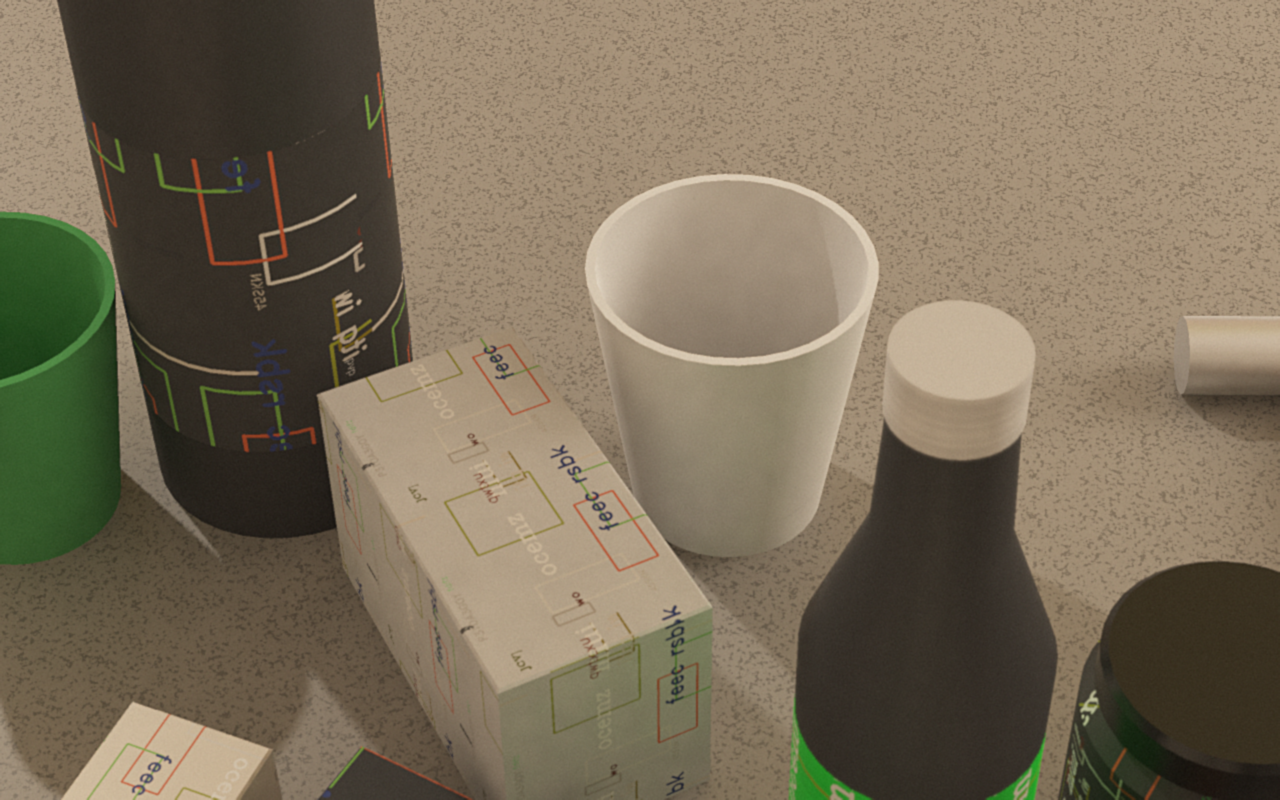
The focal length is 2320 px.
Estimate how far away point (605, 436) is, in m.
0.785
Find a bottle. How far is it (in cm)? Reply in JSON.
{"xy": [933, 588], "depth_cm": 50.1}
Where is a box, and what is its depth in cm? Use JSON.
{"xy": [519, 580], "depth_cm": 63.4}
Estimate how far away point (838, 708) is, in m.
0.523
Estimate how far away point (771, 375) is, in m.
0.674
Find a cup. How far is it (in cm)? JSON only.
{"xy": [730, 297], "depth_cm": 75.6}
